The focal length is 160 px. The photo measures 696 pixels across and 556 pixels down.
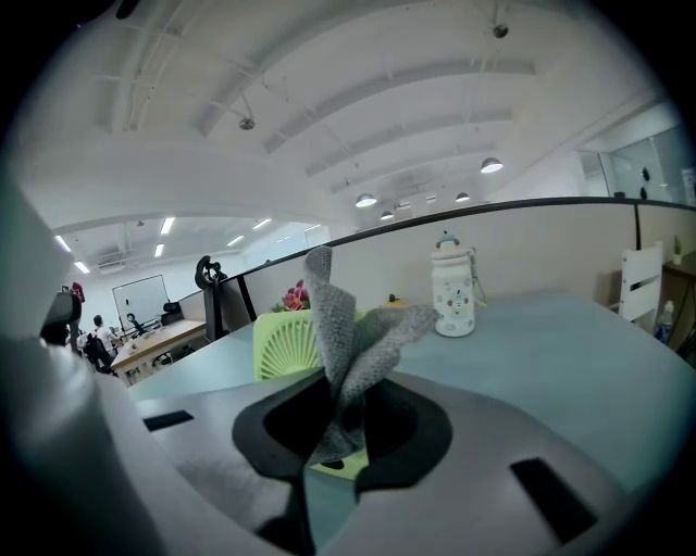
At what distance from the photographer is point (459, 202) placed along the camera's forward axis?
15.060 ft

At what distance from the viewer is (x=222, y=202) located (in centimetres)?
203.7

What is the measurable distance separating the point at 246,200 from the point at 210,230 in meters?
2.312

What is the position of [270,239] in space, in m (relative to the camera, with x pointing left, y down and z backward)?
(2.690, -1.511, -5.283)

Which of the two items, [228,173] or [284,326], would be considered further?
[228,173]

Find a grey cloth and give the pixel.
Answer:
[346, 357]

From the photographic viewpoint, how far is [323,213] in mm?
4583

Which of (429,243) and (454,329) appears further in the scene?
(429,243)

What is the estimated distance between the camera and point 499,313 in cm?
28.6

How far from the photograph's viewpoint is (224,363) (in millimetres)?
359

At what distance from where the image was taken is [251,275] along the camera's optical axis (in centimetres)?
74.6

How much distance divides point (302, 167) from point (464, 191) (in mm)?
5023

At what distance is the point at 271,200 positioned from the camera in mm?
2931

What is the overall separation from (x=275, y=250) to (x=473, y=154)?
6.862 metres

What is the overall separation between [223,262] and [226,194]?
3.269m

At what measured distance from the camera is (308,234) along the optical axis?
538.2cm

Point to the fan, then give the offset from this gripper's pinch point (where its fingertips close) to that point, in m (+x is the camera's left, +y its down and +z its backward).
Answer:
(286, 345), offset (0.048, 0.004, -0.031)

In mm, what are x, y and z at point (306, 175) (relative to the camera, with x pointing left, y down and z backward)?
(1117, -2899, -3875)

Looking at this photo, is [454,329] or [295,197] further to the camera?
[295,197]
